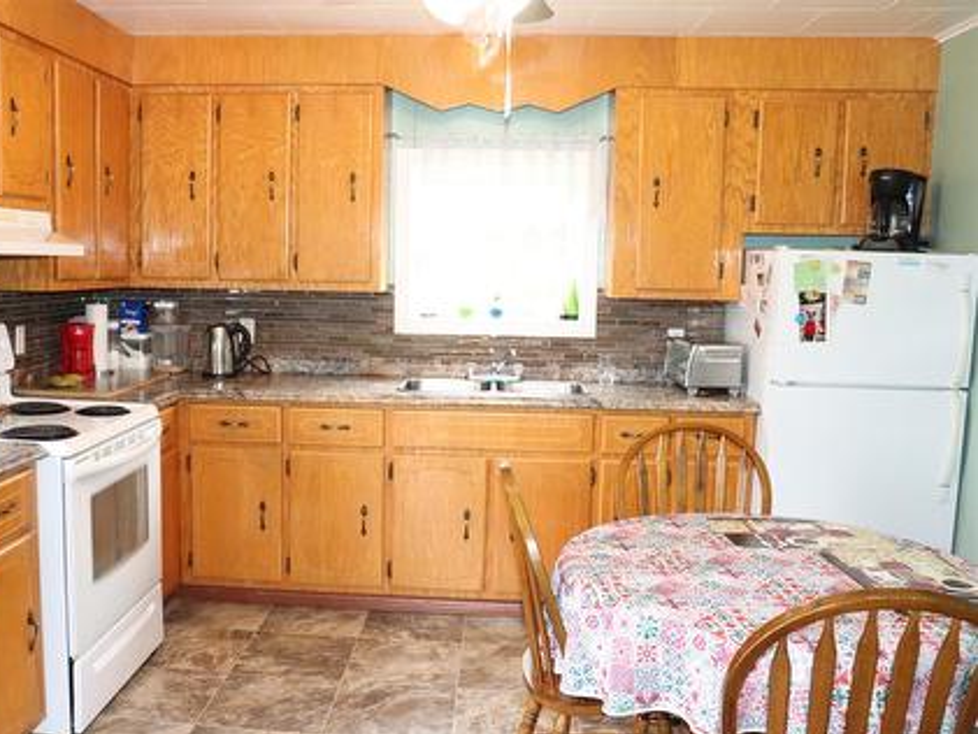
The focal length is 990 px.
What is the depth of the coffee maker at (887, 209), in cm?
373.6
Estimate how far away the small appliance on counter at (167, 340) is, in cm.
453.5
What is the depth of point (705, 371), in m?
3.930
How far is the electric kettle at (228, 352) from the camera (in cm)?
428.9
